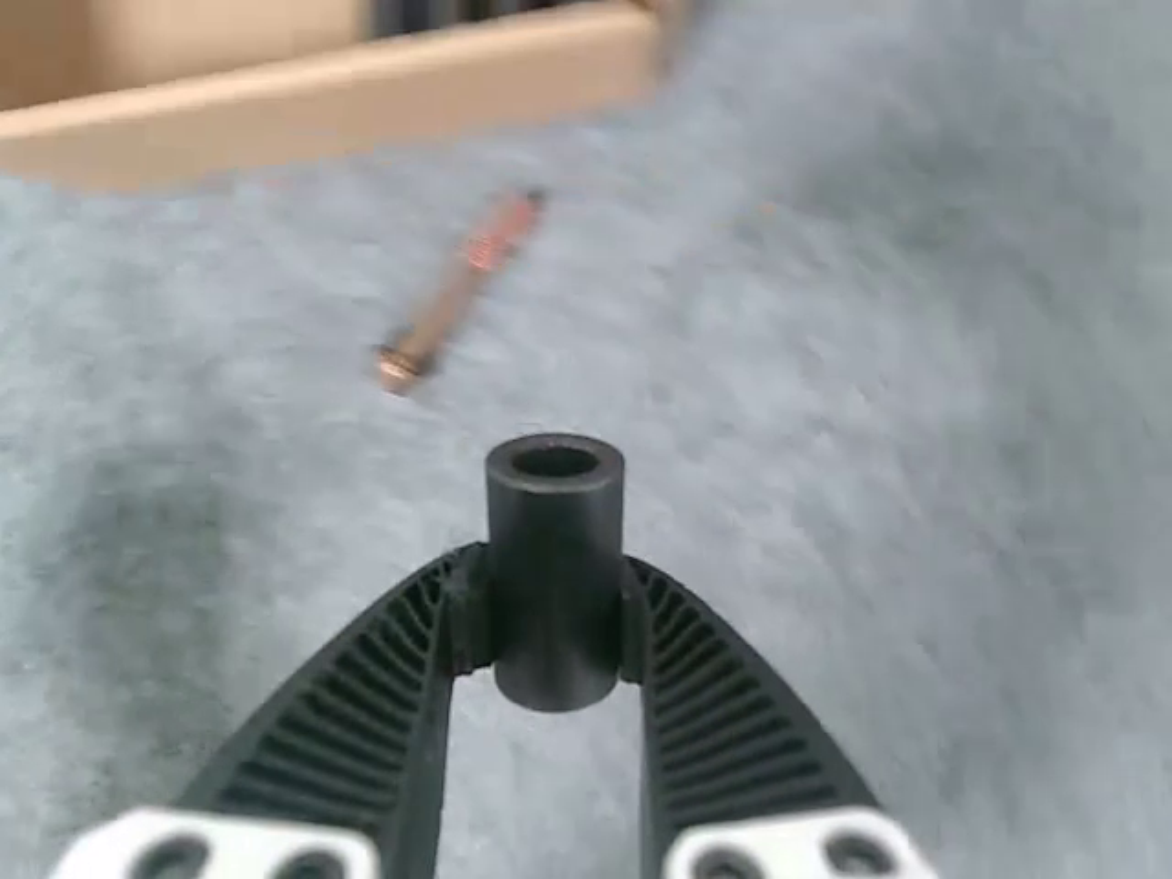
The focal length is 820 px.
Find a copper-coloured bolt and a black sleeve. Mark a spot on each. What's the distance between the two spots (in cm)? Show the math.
Copper-coloured bolt: at (460, 292), depth ≈ 26.7 cm
Black sleeve: at (553, 531), depth ≈ 11.4 cm
Offset in the image plane ≈ 7.2 cm
Depth offset = 26.7 - 11.4 = 15.3 cm
Total distance = √(offset in the image plane² + depth offset²) = √(7.2² + 15.3²) = 16.9 cm
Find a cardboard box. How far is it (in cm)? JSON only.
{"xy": [312, 99], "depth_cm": 21.1}
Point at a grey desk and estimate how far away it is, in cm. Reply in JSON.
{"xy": [954, 367], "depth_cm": 26.1}
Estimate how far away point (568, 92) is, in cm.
23.4
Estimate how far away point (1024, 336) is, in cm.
25.9
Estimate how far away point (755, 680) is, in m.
0.101
